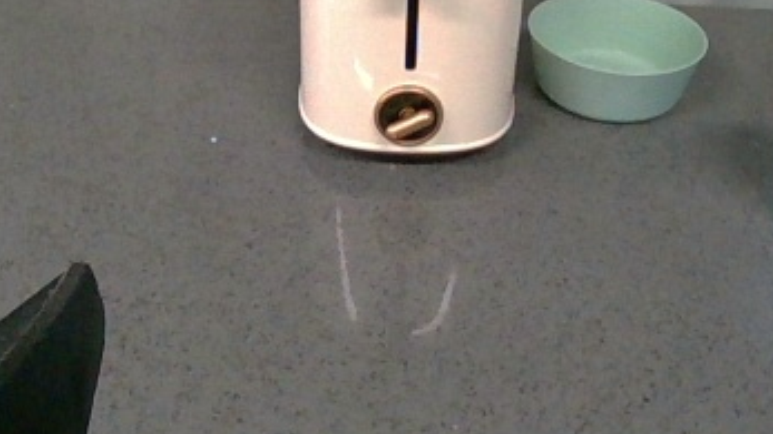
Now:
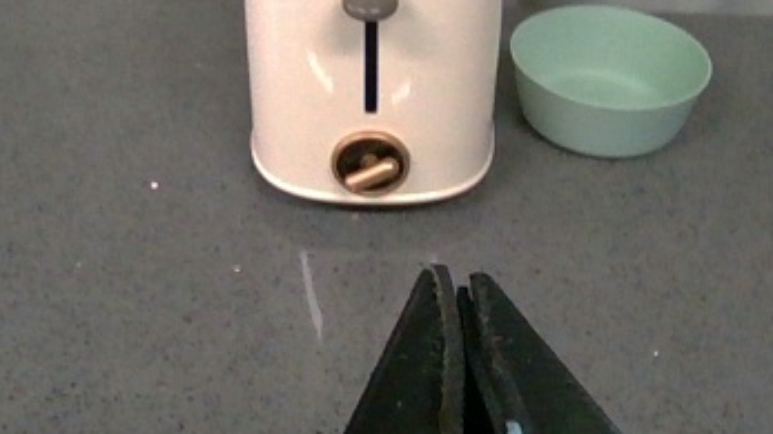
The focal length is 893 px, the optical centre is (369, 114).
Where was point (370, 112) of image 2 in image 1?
[410, 68]
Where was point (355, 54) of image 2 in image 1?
[398, 16]
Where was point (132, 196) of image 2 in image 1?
[194, 148]
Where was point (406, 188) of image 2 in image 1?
[439, 138]
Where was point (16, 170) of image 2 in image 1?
[87, 127]
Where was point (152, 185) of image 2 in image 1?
[211, 140]
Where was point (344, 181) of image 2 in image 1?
[384, 130]
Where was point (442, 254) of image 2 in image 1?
[470, 197]
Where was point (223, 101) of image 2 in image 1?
[269, 73]
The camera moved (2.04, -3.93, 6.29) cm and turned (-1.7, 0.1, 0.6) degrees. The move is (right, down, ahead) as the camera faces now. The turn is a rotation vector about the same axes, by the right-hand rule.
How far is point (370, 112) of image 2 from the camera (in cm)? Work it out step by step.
In image 1: (410, 68)
Lens distortion: small
Without the rotation = (410, 68) rotated by (1.7, -0.1, -0.6) degrees = (408, 41)
Parallax in y = 41 - 112 = -71 px
Pixels from centre = 41 - 114 = -73 px
Depth = (focal length × move down - pixels from centre × move ahead) / parallax = (893 × (-3.93) - (-73) × 6.29) / (-71) = (-3509.49 - (-459.17)) / (-71) = -3050.32 / (-71) = 43.0 cm
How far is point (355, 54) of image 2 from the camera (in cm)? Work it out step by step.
In image 1: (398, 16)
Lens distortion: small
Without the rotation = (398, 16) rotated by (1.7, -0.1, -0.6) degrees = (395, -11)
Parallax in y = -11 - 54 = -65 px
Pixels from centre = -11 - 114 = -125 px
Depth = (focal length × move down - pixels from centre × move ahead) / parallax = (893 × (-3.93) - (-125) × 6.29) / (-65) = (-3509.49 - (-786.25)) / (-65) = -2723.24 / (-65) = 41.9 cm
